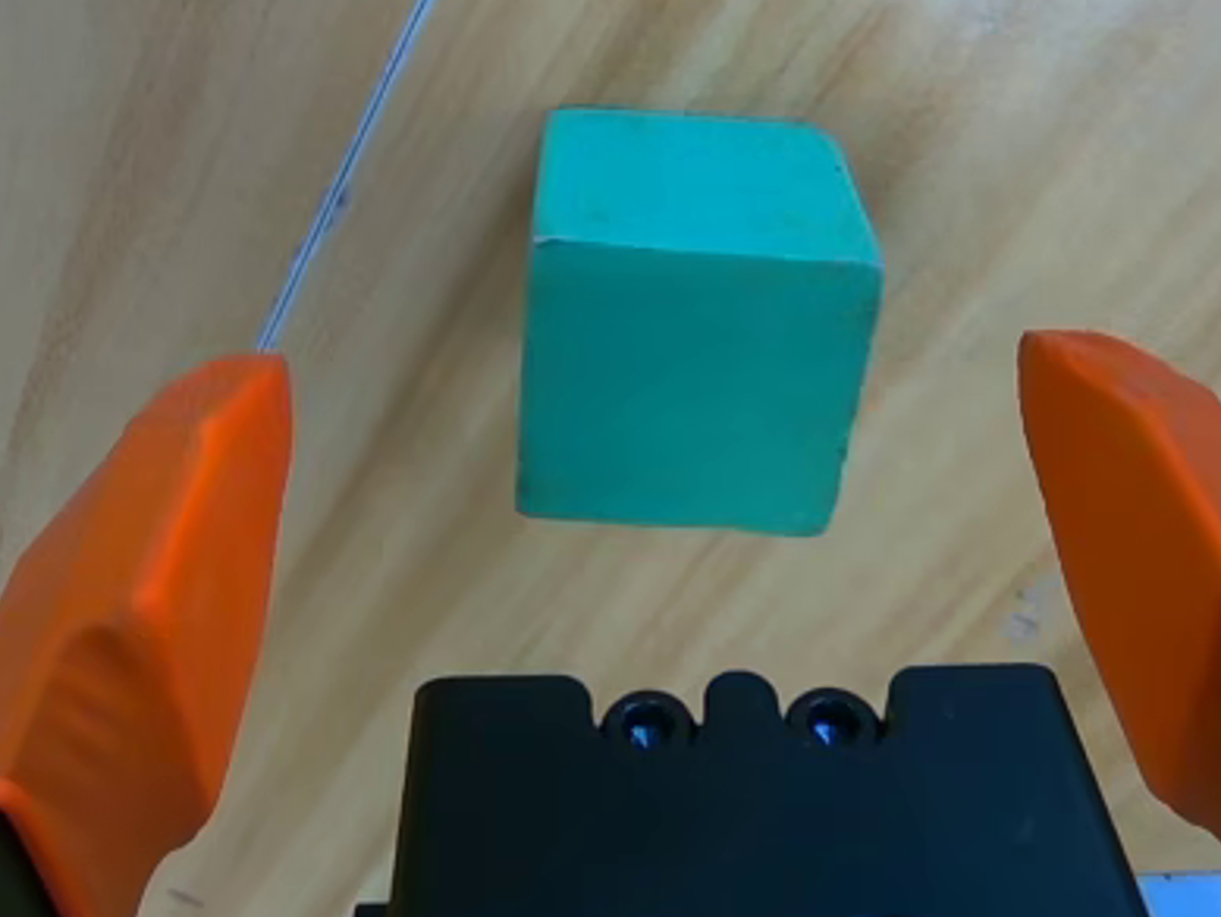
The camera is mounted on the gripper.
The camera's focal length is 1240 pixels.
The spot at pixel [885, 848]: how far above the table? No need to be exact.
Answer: 5 inches.
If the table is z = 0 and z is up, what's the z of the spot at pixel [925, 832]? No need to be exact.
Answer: 5 inches.
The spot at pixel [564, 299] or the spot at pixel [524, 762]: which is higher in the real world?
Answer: The spot at pixel [524, 762].
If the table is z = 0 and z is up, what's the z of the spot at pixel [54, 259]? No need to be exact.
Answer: 0 inches.
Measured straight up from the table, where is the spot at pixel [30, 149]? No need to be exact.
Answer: 0 inches.
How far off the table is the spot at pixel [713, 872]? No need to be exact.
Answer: 5 inches.
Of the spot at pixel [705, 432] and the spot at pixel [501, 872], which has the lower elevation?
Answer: The spot at pixel [705, 432].
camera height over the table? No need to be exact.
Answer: 6 inches.
